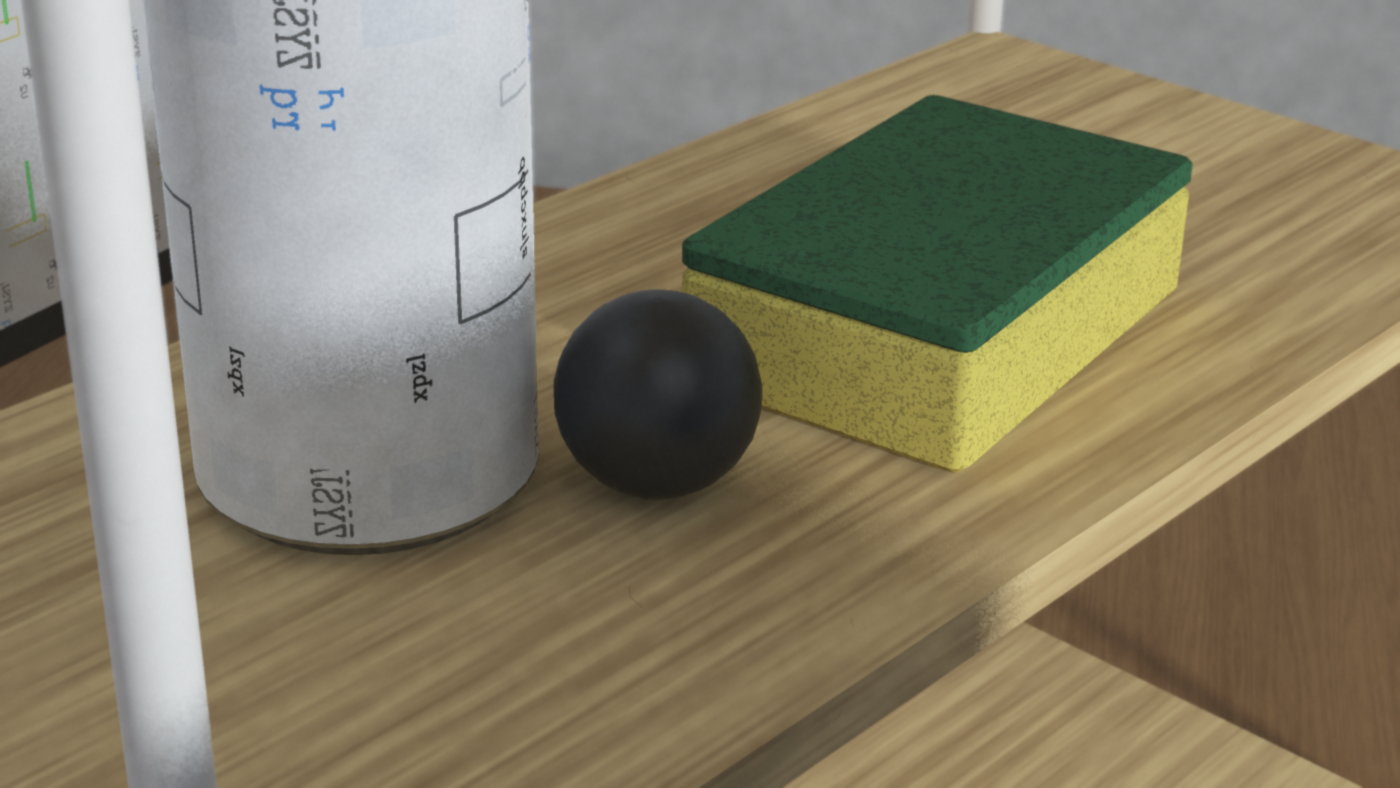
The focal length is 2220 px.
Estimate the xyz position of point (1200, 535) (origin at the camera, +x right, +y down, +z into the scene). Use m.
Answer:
(0.184, 0.052, 0.816)

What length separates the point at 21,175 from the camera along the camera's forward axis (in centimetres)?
60.8

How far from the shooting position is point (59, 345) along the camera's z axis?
935 millimetres

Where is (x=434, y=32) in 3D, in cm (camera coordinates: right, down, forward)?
(-4.3, -5.9, 36.3)

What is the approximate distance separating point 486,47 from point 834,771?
35.5 cm

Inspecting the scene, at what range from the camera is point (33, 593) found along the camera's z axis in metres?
0.396

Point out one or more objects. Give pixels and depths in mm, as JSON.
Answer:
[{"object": "sponge", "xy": [943, 273], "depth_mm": 441}]

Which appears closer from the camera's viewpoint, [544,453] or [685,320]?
[685,320]

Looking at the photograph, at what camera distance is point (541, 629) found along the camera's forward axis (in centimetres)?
38.9

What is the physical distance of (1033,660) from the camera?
72.5cm

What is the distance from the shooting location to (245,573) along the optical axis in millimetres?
403

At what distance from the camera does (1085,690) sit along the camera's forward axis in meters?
0.711

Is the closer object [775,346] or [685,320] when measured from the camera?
[685,320]

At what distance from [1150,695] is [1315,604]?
0.102m

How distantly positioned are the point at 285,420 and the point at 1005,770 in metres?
0.346

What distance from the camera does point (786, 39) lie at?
8.640ft

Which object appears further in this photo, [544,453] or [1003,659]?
[1003,659]

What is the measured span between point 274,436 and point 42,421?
8.1cm
